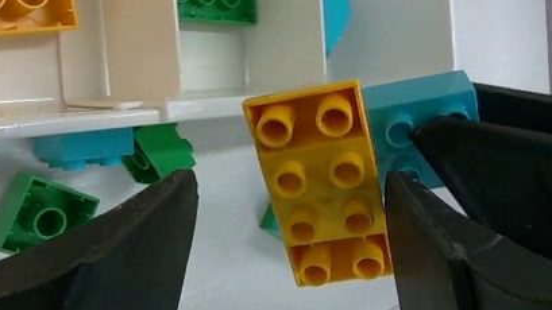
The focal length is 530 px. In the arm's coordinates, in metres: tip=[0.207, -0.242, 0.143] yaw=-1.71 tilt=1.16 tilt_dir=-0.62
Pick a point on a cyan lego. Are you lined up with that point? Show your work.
Cyan lego: pixel (70, 151)
Going straight down, the gripper lands at: (297, 182)
Gap right in the image ≈ -0.019 m
Gap up in the image ≈ 0.009 m
Image right, in the arm's axes = (cos(yaw), sin(yaw)) = (cos(-1.71), sin(-1.71)) = (-0.139, -0.990)
Image up, in the arm's axes = (-sin(yaw), cos(yaw)) = (0.990, -0.139)
Move = gap right × image right + gap up × image up = -0.019 × (-0.139, -0.990) + 0.009 × (0.990, -0.139) = (0.012, 0.018) m
New position = tip + move = (0.207, -0.242) + (0.012, 0.018) = (0.219, -0.224) m
Length of the move = √(0.012² + 0.018²) = 0.022 m
Lined up (within 0.02 m)? 0.022 ≥ 0.02, so no
